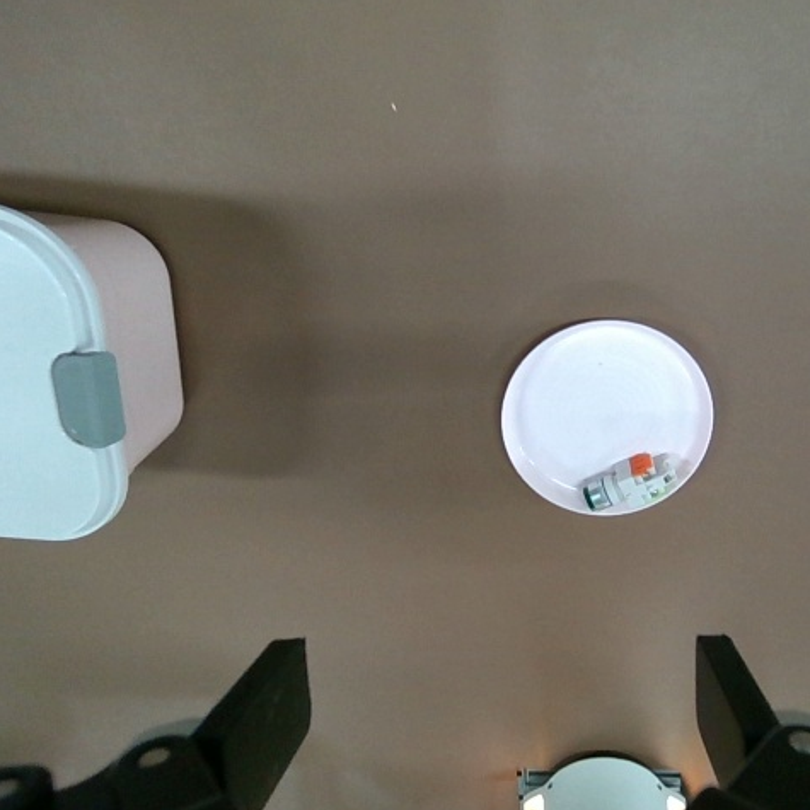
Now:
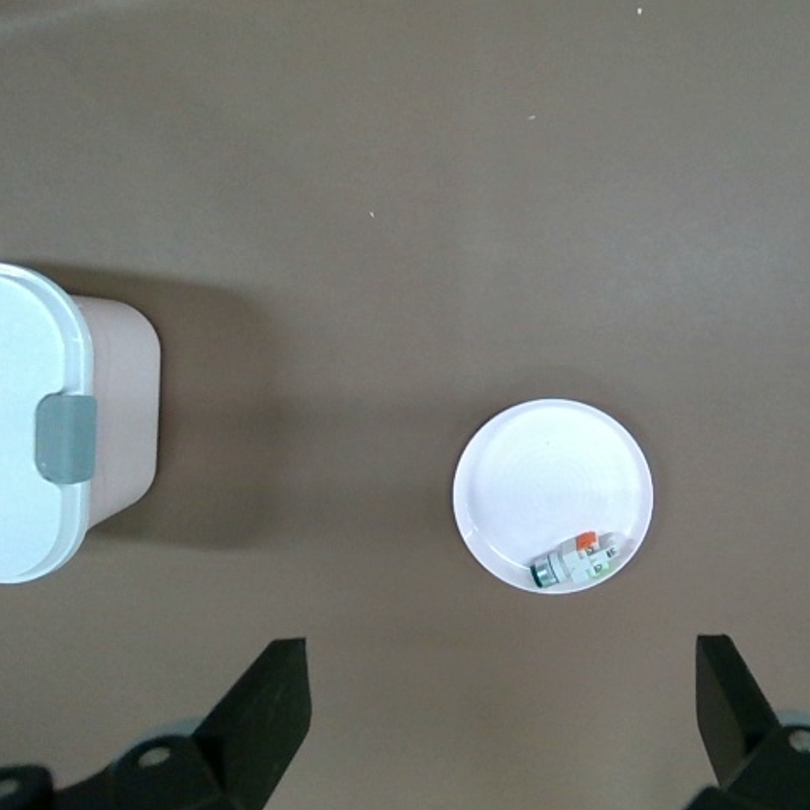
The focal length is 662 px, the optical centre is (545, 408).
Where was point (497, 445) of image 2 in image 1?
[545, 369]
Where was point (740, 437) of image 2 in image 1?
[808, 354]
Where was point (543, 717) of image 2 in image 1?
[593, 621]
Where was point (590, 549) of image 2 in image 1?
[647, 475]
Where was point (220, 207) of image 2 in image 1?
[212, 100]
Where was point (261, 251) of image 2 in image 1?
[267, 154]
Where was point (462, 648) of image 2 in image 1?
[513, 563]
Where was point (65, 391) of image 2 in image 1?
[79, 349]
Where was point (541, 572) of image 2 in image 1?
[594, 495]
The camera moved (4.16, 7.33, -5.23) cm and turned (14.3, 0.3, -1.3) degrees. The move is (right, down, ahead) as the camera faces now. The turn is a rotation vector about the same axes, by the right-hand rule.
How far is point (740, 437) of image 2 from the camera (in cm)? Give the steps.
Match in image 1: (808, 354)
Lens distortion: small
Corrected for the turn = (808, 354) rotated by (-14.3, -0.3, 1.3) degrees = (806, 526)
Shift in y = 526 - 437 = 89 px
Pixels from centre = 526 - 408 = 118 px
Depth = (focal length × move down - pixels from centre × move ahead) / shift = (662 × 7.33 - 118 × (-5.23)) / 89 = (4852.46 - (-617.14)) / 89 = 5469.6 / 89 = 61.5 cm
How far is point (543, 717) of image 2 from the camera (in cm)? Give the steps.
Match in image 1: (593, 621)
Lens distortion: small
Corrected for the turn = (593, 621) rotated by (-14.3, -0.3, 1.3) degrees = (588, 825)
Shift in y = 825 - 717 = 108 px
Pixels from centre = 825 - 408 = 417 px
Depth = (focal length × move down - pixels from centre × move ahead) / shift = (662 × 7.33 - 417 × (-5.23)) / 108 = (4852.46 - (-2180.91)) / 108 = 7033.37 / 108 = 65.1 cm
